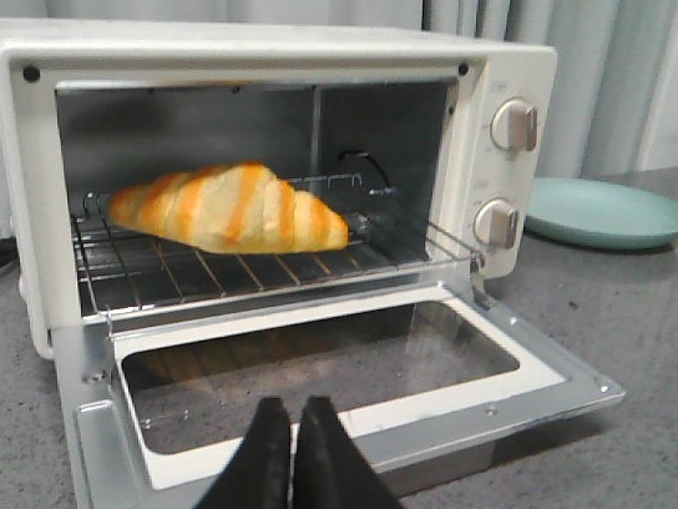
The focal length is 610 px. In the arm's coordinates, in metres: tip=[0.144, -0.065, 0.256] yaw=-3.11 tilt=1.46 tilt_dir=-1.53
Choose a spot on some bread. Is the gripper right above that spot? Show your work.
Bread: pixel (221, 207)
Spot straight below the gripper: below the image
Offset right in the image ≈ -0.042 m
Offset up in the image ≈ 0.246 m
Image right, in the arm's axes = (cos(yaw), sin(yaw)) = (cos(-3.11), sin(-3.11)) = (-1.000, -0.032)
Image up, in the arm's axes = (-sin(yaw), cos(yaw)) = (0.032, -1.000)
Move = offset right × image right + offset up × image up = -0.042 × (-1.000, -0.032) + 0.246 × (0.032, -1.000) = (0.050, -0.245) m
Goal = tip + move = (0.144, -0.065) + (0.050, -0.245) = (0.194, -0.310) m
Length of the move = √(0.050² + (-0.245)²) = 0.250 m
Lined up (within 0.02 m)? 0.250 ≥ 0.02, so no
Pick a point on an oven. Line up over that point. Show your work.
Oven: pixel (411, 130)
Spot straight below the gripper: below the image
Offset right in the image ≈ 0.092 m
Offset up in the image ≈ 0.378 m
Image right, in the arm's axes = (cos(yaw), sin(yaw)) = (cos(-3.11), sin(-3.11)) = (-1.000, -0.032)
Image up, in the arm's axes = (-sin(yaw), cos(yaw)) = (0.032, -1.000)
Move = offset right × image right + offset up × image up = 0.092 × (-1.000, -0.032) + 0.378 × (0.032, -1.000) = (-0.080, -0.381) m
Goal = tip + move = (0.144, -0.065) + (-0.080, -0.381) = (0.064, -0.446) m
Length of the move = √((-0.080)² + (-0.381)²) = 0.389 m
Lined up before moving (within 0.02 m)? 0.389 ≥ 0.02, so no
